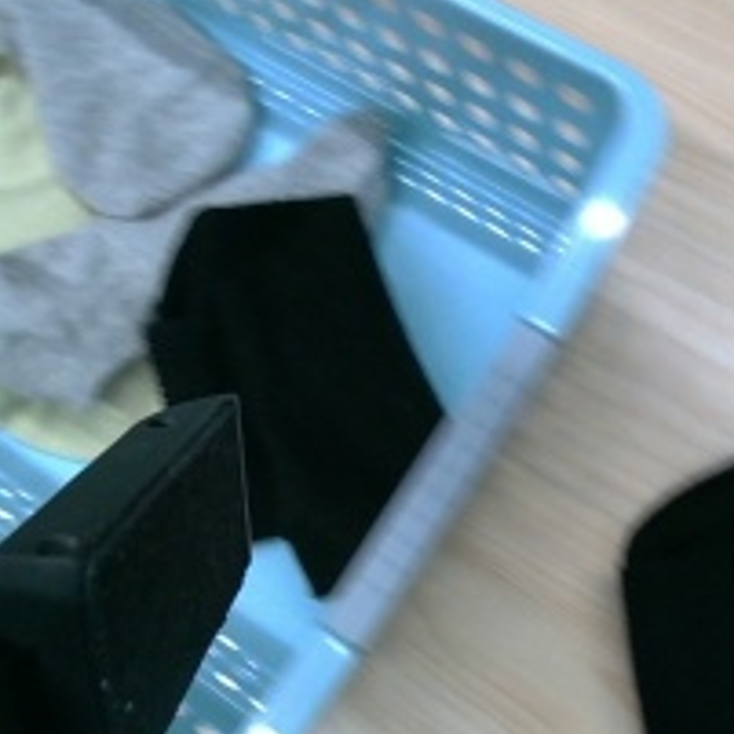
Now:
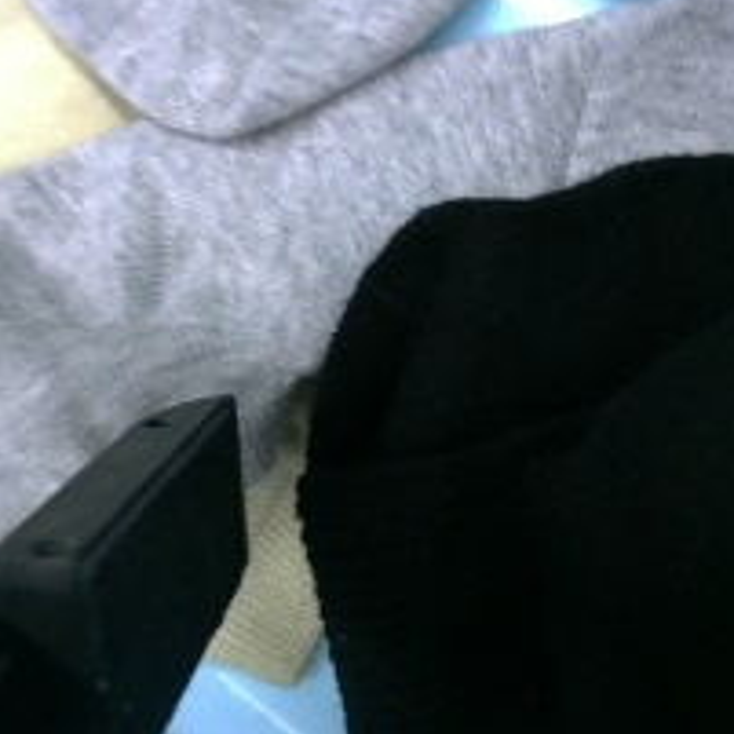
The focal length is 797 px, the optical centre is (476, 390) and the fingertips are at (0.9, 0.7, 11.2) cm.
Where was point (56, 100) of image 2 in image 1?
[65, 214]
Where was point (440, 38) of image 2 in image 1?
[230, 171]
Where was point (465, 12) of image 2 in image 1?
[241, 161]
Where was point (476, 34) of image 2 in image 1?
[246, 169]
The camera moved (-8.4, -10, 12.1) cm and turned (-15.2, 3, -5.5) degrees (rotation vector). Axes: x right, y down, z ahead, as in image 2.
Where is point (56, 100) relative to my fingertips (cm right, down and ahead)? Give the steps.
Same point in image 1: (65, 214)
Lens distortion: small
Without the rotation = (65, 214) rotated by (15.2, -3, 5.5) degrees = (-7, -86)
Shift in y = -86 - 100 = -186 px
Pixels from centre = -86 - 390 = -476 px
Depth = (focal length * move down - pixels from centre * move ahead) / shift = (797 * (-10) - (-476) * 12.1) / (-186) = (-7970 - (-5759.6)) / (-186) = -2210.4 / (-186) = 11.9 cm
Right of the camera = (x - centre x) * depth / focal length = (56 - 476) * 11.9 / 797 = -6.3 cm
Down from the camera = (y - centre y) * depth / focal length = (100 - 390) * 11.9 / 797 = -4.3 cm
Offset = (right, down, depth) - fingertips = (-6.3, -4.3, 11.9) - (0.9, 0.7, 11.2) = (-7.2, -5.0, 0.7) cm
Would closing now pinch that exact spot? no
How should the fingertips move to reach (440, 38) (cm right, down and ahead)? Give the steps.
Same point in image 1: (230, 171)
Lens distortion: small
Without the rotation = (230, 171) rotated by (15.2, -3, 5.5) degrees = (186, -117)
Shift in x = 186 - 440 = -254 px
Pixels from centre = 186 - 476 = -290 px
Depth = (focal length * move right - pixels from centre * move ahead) / shift = (797 * (-8.4) - (-290) * 12.1) / (-254) = (-6694.8 - (-3509)) / (-254) = -3185.8 / (-254) = 12.5 cm
Right of the camera = (x - centre x) * depth / focal length = (440 - 476) * 12.5 / 797 = -0.6 cm
Down from the camera = (y - centre y) * depth / focal length = (38 - 390) * 12.5 / 797 = -5.5 cm
Offset = (right, down, depth) - fingertips = (-0.6, -5.5, 12.5) - (0.9, 0.7, 11.2) = (-1.5, -6.2, 1.3) cm
Would closing now pinch that exact spot? no
